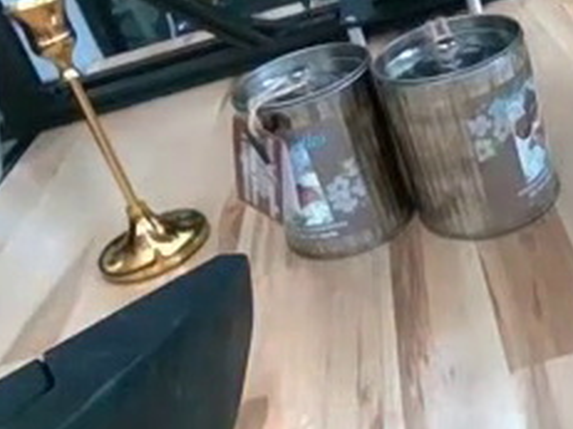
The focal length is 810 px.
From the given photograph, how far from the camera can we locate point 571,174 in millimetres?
412

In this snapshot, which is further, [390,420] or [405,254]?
[405,254]

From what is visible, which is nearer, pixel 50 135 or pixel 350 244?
pixel 350 244

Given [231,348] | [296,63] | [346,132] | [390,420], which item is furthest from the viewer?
[296,63]

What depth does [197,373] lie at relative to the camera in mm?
89

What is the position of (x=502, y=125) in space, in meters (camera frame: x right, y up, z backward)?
(0.101, 0.042, -0.362)

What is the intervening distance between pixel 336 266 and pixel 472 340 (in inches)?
4.09

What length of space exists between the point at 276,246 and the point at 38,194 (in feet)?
0.877

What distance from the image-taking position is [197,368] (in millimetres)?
88

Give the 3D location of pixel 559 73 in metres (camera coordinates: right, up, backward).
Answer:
(0.187, 0.096, -0.521)

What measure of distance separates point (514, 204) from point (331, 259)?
0.102 meters

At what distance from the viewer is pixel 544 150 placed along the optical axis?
384 mm

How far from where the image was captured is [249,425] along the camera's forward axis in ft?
1.132

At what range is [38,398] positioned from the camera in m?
0.071

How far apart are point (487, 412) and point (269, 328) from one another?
0.129 meters

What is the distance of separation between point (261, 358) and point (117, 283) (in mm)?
141

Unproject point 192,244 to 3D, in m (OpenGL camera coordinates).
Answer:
(-0.053, -0.017, -0.489)

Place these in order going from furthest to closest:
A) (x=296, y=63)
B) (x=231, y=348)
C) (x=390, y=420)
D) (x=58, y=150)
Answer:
(x=58, y=150)
(x=296, y=63)
(x=390, y=420)
(x=231, y=348)

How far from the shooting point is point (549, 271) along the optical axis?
1.159 ft

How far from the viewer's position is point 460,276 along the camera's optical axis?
1.227 ft

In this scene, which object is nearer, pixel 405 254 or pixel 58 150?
pixel 405 254

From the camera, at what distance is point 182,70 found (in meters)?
0.760
